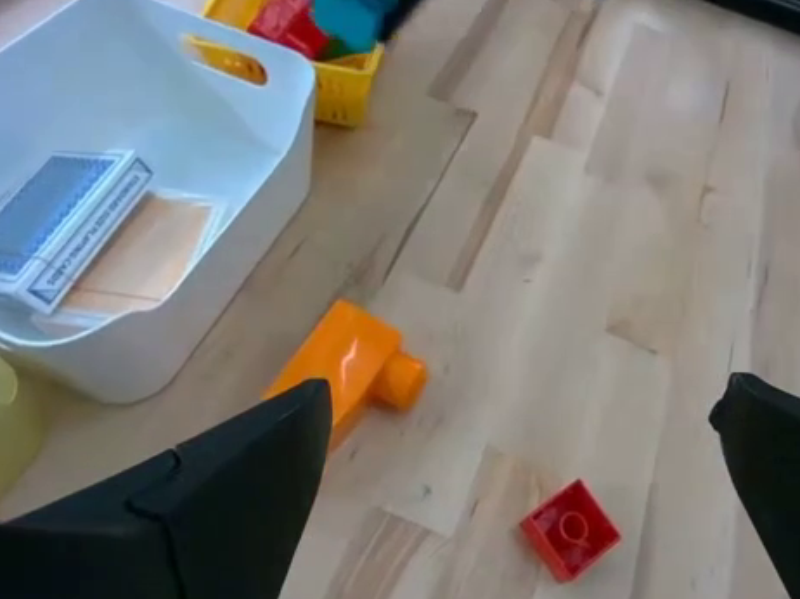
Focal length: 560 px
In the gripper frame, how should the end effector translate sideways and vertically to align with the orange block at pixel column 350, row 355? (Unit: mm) 69 mm to the left / 60 mm down
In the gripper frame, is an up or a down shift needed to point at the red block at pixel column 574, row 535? down
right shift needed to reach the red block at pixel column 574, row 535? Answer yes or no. yes
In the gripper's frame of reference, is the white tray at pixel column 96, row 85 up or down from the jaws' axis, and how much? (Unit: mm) 63 mm up
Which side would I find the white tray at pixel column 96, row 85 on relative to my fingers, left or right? left
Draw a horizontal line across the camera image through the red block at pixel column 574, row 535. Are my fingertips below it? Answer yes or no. no
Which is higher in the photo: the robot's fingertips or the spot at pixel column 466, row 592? the robot's fingertips
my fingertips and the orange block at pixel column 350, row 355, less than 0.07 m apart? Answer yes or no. no
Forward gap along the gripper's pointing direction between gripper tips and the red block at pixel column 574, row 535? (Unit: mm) 109 mm
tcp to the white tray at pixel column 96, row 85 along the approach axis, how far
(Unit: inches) 9.7 in
